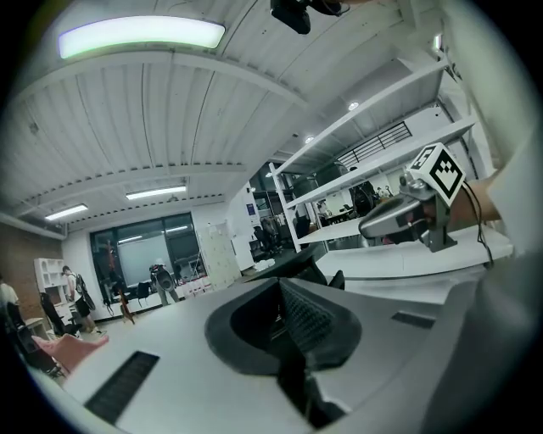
Please estimate how far the spot at [174, 123] lies from the spot at [192, 189]. Give it in meters.
=> Estimated: 2.27 m.
What's the distance to the spot at [171, 204] from the camera position? Give it in meters.
=> I'd estimate 3.43 m.
I'd like the distance from the camera to the spot at [188, 170]. Give it in meters.
=> About 2.22 m.
How far does the spot at [182, 272] lie from the point of view of this shot? Give it in meters.
=> I'd estimate 3.33 m.
Range to the spot at [229, 115]? Give it in meters.
=> The depth is 1.53 m.
Camera-to-spot at [174, 123] range? Give it in meters.
=> The depth is 1.26 m.
Estimate depth: the spot at [320, 104]. Give it in meters.
=> I'd estimate 1.44 m.
